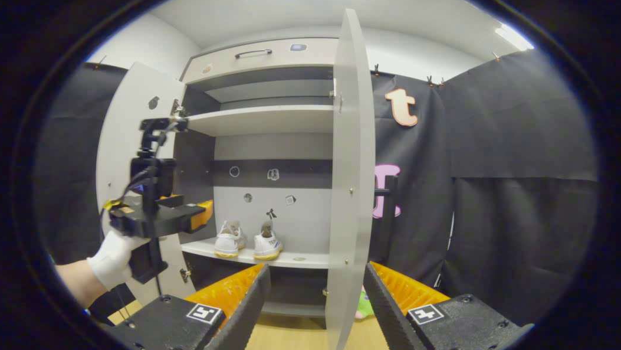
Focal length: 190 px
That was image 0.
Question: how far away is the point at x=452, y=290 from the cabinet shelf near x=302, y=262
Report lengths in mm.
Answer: 1043 millimeters

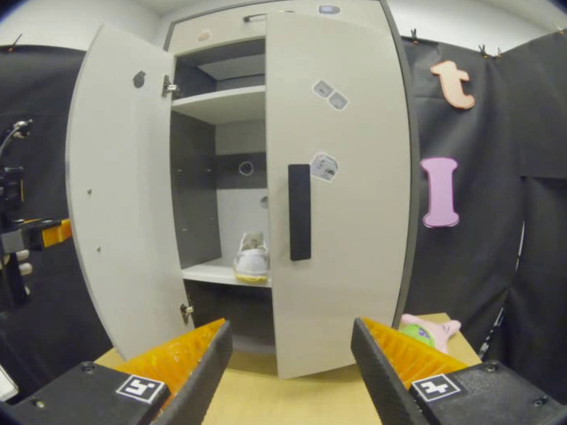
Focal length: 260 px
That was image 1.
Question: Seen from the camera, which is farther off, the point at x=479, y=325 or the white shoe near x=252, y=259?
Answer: The point at x=479, y=325

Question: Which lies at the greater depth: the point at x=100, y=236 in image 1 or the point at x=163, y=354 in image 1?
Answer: The point at x=100, y=236 in image 1

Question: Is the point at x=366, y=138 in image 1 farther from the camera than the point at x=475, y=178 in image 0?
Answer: No

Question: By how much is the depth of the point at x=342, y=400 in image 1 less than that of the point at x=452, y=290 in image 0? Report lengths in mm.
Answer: 193 millimeters

